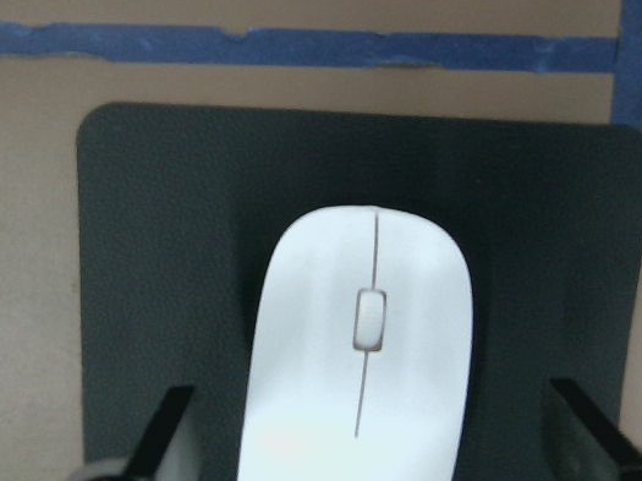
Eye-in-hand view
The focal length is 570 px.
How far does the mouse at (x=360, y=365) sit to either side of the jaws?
Left: 0.3 cm.
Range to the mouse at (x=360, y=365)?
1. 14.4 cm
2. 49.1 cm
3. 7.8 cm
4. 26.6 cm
1.
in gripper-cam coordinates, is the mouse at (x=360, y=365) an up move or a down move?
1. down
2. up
2.
